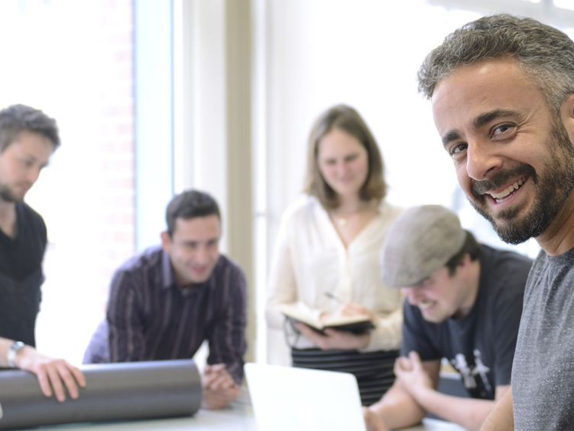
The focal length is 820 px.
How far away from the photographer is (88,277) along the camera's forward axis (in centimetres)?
393

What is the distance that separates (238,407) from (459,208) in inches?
72.0

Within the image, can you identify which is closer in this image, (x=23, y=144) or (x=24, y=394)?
(x=24, y=394)

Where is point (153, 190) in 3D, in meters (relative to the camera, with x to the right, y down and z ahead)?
(-0.69, -0.13, 4.25)

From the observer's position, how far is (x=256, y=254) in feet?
14.8

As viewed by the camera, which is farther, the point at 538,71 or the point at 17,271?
the point at 17,271

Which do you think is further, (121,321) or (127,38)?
(127,38)

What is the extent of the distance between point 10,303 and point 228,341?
73 cm

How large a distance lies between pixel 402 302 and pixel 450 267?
78 cm

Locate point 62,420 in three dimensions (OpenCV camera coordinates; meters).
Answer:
(-0.61, 0.56, 2.24)

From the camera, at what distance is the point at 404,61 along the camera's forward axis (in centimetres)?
397

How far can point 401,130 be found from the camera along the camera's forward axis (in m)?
4.00

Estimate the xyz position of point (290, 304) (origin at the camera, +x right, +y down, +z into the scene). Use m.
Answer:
(0.01, 0.33, 3.06)

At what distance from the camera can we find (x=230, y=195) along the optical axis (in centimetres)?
436

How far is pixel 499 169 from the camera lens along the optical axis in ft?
3.26

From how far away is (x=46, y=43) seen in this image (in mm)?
3624

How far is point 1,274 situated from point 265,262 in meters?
2.10

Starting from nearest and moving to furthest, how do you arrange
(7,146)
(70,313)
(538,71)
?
1. (538,71)
2. (7,146)
3. (70,313)

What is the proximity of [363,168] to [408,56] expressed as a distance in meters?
1.19

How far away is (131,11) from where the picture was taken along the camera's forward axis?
13.7 feet

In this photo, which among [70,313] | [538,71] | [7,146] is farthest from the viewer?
[70,313]

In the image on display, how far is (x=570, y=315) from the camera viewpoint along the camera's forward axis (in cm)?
97

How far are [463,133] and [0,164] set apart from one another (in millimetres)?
1938
